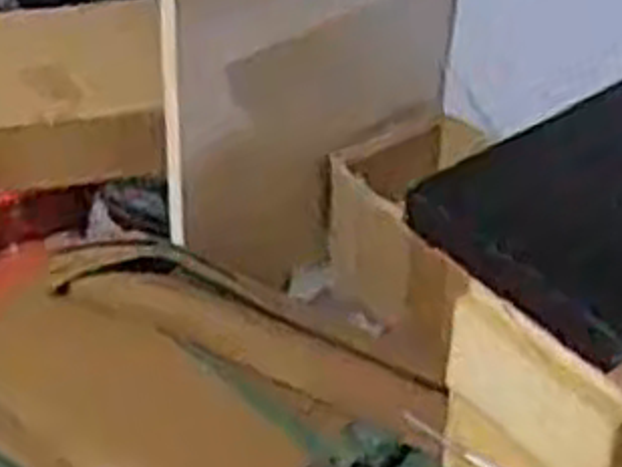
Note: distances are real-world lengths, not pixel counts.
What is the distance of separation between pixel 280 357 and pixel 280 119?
7.44 inches

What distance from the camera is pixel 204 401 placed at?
107.2 centimetres

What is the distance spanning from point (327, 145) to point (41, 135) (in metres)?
0.252

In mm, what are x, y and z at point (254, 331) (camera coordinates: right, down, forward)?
(-45, 79, 1098)

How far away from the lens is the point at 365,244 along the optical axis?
1.158 meters

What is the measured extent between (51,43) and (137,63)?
76 millimetres

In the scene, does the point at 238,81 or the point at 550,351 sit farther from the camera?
the point at 238,81

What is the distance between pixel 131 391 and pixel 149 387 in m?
0.015

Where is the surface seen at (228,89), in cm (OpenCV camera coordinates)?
(-6.1, -10.7, 104.2)

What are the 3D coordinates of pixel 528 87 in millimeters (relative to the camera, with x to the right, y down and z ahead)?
(179, -119, 1120)

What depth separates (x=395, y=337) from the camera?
3.780ft

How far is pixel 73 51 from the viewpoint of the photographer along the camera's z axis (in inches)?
46.41

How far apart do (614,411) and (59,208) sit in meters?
0.593

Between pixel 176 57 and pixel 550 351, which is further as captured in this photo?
pixel 176 57

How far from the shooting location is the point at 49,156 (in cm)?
120.1

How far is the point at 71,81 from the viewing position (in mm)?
1184

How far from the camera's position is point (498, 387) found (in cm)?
87.9

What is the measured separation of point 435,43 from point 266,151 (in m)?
0.186

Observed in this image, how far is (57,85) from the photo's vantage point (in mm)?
1187

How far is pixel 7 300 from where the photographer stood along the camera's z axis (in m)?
1.155
